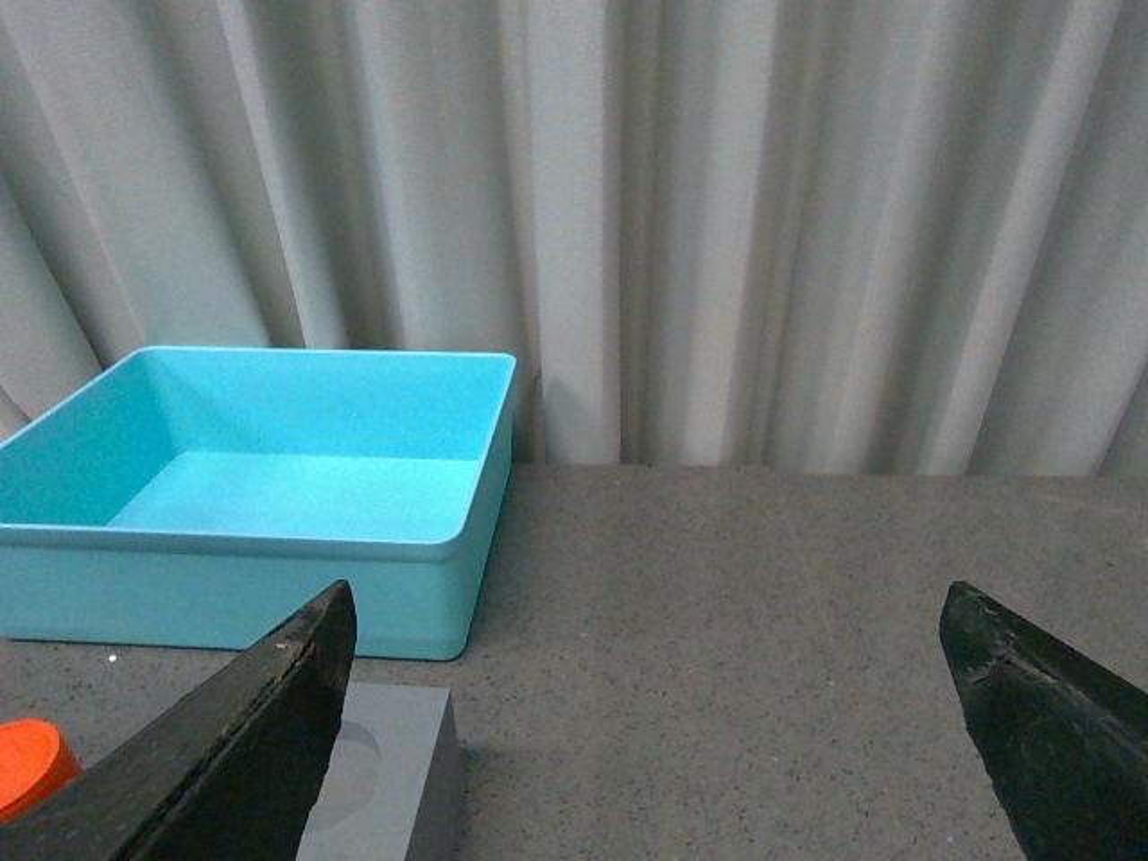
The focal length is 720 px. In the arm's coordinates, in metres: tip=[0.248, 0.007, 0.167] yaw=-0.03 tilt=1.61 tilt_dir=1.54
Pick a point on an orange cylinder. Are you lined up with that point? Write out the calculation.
Orange cylinder: pixel (29, 763)
Spot straight below the gripper: below the picture
Offset right in the picture ≈ -0.233 m
Offset up in the picture ≈ 0.112 m
Picture right, in the arm's axes = (cos(yaw), sin(yaw)) = (cos(-0.03), sin(-0.03)) = (1.000, -0.030)
Picture up, in the arm's axes = (-sin(yaw), cos(yaw)) = (0.030, 1.000)
Move = offset right * picture right + offset up * picture up = -0.233 * (1.000, -0.030) + 0.112 * (0.030, 1.000) = (-0.230, 0.119) m
Target = tip + move = (0.248, 0.007) + (-0.230, 0.119) = (0.018, 0.126) m
Distance to move = sqrt((-0.230)^2 + 0.119^2) = 0.259 m
Lined up (within 0.02 m)? 0.259 >= 0.02, so no
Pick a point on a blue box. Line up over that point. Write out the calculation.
Blue box: pixel (252, 574)
Spot straight below the gripper: below the picture
Offset right in the picture ≈ -0.193 m
Offset up in the picture ≈ 0.234 m
Picture right, in the arm's axes = (cos(yaw), sin(yaw)) = (cos(-0.03), sin(-0.03)) = (1.000, -0.030)
Picture up, in the arm's axes = (-sin(yaw), cos(yaw)) = (0.030, 1.000)
Move = offset right * picture right + offset up * picture up = -0.193 * (1.000, -0.030) + 0.234 * (0.030, 1.000) = (-0.186, 0.240) m
Target = tip + move = (0.248, 0.007) + (-0.186, 0.240) = (0.062, 0.247) m
Distance to move = sqrt((-0.186)^2 + 0.240^2) = 0.304 m
Already lined up (within 0.02 m)? 0.304 >= 0.02, so no
